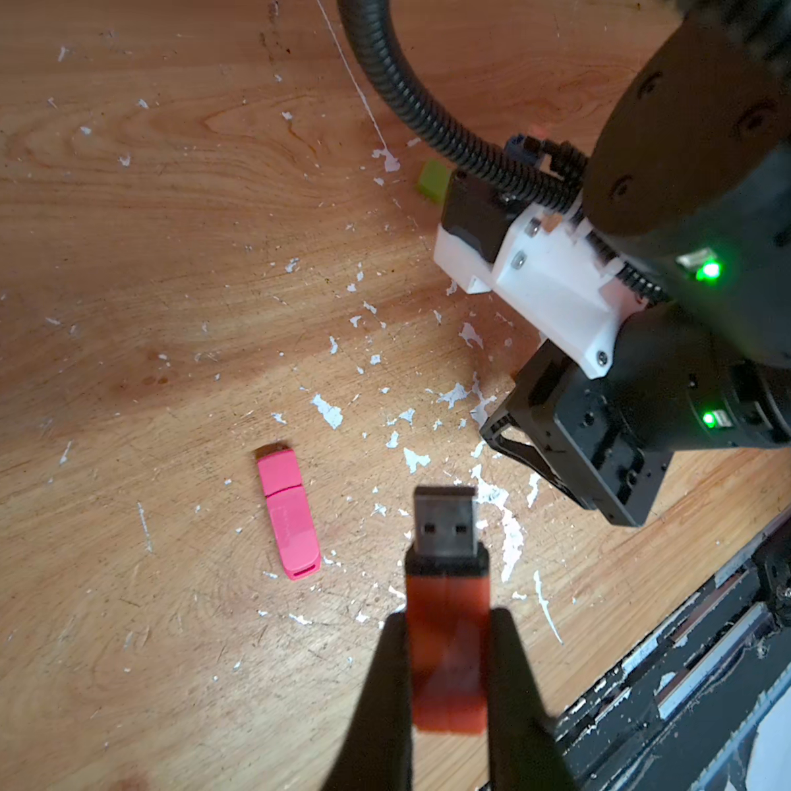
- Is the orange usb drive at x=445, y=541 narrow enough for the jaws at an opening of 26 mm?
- yes
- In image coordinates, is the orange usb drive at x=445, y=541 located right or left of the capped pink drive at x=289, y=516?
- right
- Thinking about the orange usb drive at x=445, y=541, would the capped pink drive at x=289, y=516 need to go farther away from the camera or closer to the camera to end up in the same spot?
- closer
